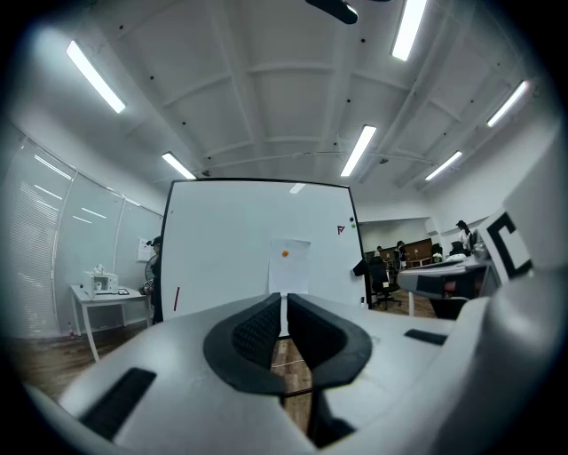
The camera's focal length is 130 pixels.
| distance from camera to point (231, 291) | 61 cm. |
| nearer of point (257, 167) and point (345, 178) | Point (257, 167). |
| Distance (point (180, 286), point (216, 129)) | 318 cm. |
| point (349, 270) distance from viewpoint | 77 cm. |
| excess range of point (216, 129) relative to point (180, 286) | 179 cm. |
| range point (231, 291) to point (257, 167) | 369 cm. |
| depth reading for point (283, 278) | 68 cm. |
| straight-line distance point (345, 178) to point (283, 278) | 456 cm. |
